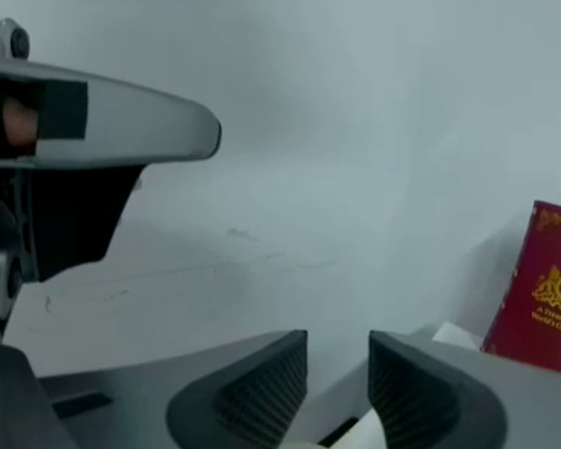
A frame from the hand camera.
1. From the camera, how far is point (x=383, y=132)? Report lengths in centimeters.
It's 38.6 cm away.
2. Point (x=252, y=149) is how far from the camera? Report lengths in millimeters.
Its depth is about 285 mm.
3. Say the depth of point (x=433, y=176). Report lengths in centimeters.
I'd estimate 41.3 cm.
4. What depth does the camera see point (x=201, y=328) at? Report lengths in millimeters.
Close to 306 mm.
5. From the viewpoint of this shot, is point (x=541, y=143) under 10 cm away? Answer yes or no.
No.
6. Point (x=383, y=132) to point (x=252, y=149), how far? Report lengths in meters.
The distance is about 0.262 m.
